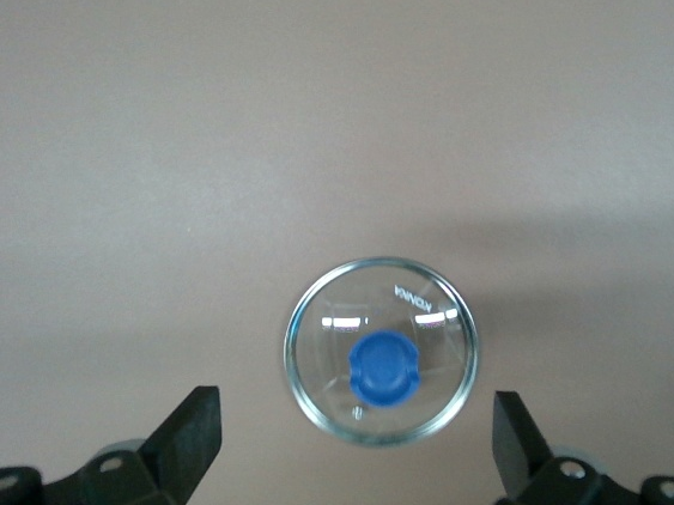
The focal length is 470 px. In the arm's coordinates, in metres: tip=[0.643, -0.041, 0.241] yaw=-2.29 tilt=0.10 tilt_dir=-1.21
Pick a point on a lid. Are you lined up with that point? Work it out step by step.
Lid: pixel (381, 351)
Where the gripper would land: (363, 311)
Error right in the picture ≈ 0.014 m
Error up in the picture ≈ -0.024 m
Picture right, in the arm's axes = (cos(yaw), sin(yaw)) = (cos(-2.29), sin(-2.29)) = (-0.659, -0.752)
Picture up, in the arm's axes = (-sin(yaw), cos(yaw)) = (0.752, -0.659)
Move = error right × picture right + error up × picture up = 0.014 × (-0.659, -0.752) + (-0.024) × (0.752, -0.659) = (-0.027, 0.005) m
Goal = tip + move = (0.643, -0.041) + (-0.027, 0.005) = (0.616, -0.036) m
Length of the move = √((-0.027)² + 0.005²) = 0.027 m
Lined up (within 0.02 m)? 0.027 ≥ 0.02, so no
